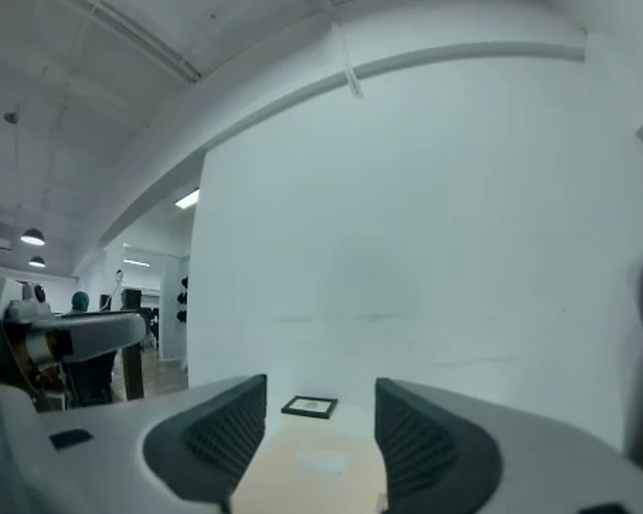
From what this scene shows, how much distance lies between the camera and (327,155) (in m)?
0.843

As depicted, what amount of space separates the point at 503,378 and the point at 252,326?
34.63 inches

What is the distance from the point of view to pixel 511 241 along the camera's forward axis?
0.503 m

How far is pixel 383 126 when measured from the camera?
76.5cm

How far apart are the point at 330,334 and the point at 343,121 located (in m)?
0.876

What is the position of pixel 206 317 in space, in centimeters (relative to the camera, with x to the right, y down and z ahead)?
(-57.2, 29.7, 95.0)

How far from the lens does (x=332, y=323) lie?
684mm

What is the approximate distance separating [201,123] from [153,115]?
1826 mm

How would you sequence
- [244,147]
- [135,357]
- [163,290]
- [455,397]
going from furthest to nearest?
[163,290], [135,357], [244,147], [455,397]

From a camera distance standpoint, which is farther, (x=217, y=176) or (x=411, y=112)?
(x=217, y=176)

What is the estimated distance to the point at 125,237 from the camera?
130.29 inches

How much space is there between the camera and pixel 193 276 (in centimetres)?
105.6

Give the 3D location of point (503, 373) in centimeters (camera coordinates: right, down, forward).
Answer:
(50.5, 31.2, 43.3)

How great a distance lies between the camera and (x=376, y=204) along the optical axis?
71.0 centimetres

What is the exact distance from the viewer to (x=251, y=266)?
88.4cm

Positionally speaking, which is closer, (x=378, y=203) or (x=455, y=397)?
(x=455, y=397)

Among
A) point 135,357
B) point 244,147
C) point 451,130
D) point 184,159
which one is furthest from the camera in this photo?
point 135,357

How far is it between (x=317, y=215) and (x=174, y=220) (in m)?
4.547

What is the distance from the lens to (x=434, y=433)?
0.188 feet

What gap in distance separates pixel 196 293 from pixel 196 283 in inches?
2.12

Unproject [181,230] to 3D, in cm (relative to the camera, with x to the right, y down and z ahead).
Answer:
(-302.1, -61.7, 413.7)

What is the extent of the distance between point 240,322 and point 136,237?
4346mm

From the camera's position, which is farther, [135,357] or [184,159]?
[135,357]
